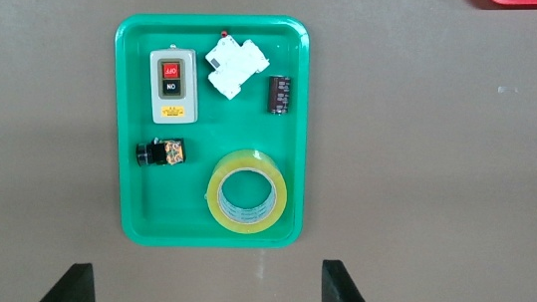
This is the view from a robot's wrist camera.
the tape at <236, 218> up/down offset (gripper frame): Down by 11 centimetres.
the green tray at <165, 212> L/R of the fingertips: Left.
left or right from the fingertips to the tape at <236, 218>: Right.
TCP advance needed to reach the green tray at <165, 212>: 42 centimetres.
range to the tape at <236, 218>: 55 centimetres.
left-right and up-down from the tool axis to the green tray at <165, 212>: Left by 9 centimetres, then down by 11 centimetres.
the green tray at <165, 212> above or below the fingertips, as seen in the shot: Above.
